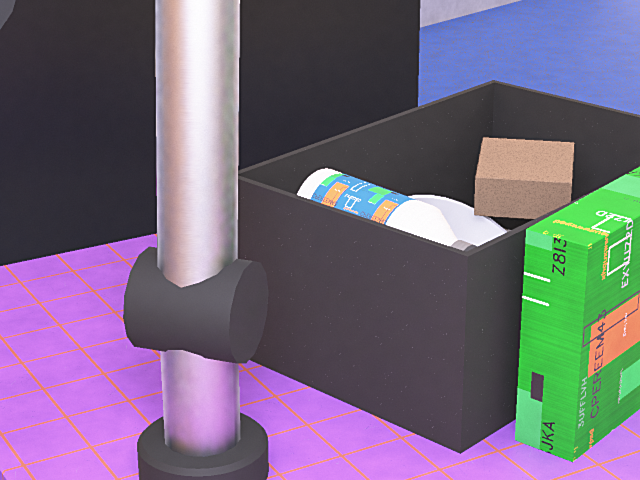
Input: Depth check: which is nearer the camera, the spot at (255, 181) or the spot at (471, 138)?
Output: spot at (255, 181)
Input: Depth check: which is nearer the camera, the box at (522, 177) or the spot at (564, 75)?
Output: box at (522, 177)
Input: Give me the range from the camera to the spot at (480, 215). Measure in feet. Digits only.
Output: 4.4
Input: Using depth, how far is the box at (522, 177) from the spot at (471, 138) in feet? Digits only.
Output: 0.6
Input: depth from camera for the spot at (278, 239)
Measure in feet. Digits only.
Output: 4.1
